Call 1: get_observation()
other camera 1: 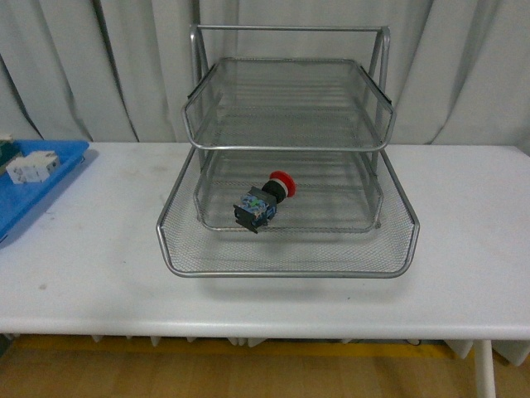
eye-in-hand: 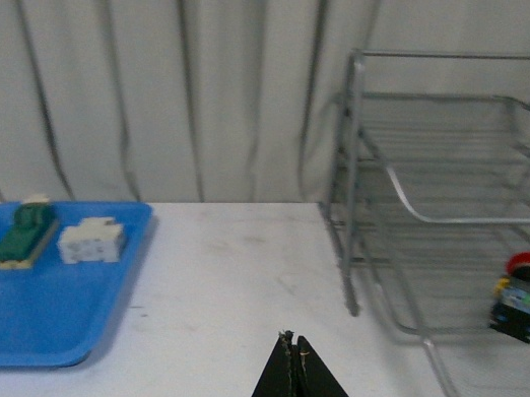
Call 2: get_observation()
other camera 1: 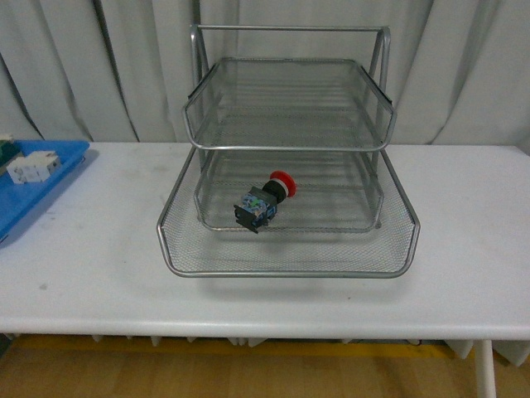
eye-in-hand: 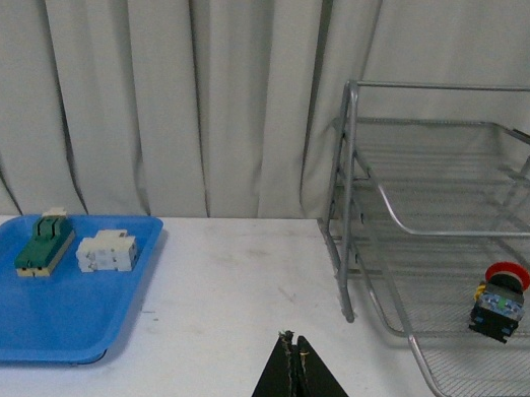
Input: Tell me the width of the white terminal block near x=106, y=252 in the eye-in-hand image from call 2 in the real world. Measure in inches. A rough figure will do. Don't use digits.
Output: Three inches.
